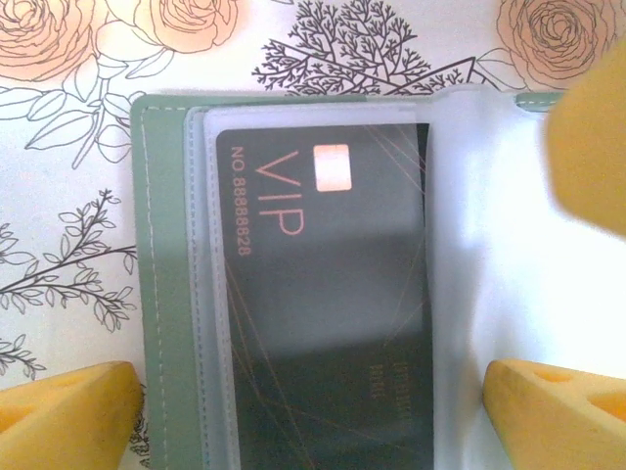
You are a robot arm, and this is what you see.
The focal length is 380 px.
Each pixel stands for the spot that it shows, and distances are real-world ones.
Compute the norm of the vector from the spot at pixel <63, 183> to the spot at pixel <240, 312>.
Answer:
2.2 inches
How far does the camera sit from the spot at pixel <311, 373>?
Answer:
3.5 inches
Which is nearer to the camera, would you say: the spot at pixel <187, 395> or the spot at pixel <527, 53>?
Answer:
the spot at pixel <187, 395>
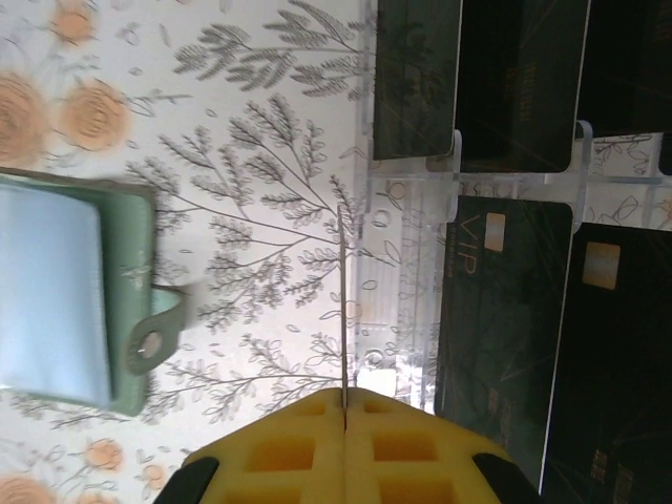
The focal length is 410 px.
Compute the norm of the vector from the holder at <74, 294> to the spot at pixel <405, 475>.
Answer:
7.0 inches
How far does the camera sit from the holder at <74, 294>?
Answer:
7.2 inches
Which is nearer to the camera, would you say: the spot at pixel <570, 453> or the spot at pixel <83, 106>?
Answer:
the spot at pixel <570, 453>
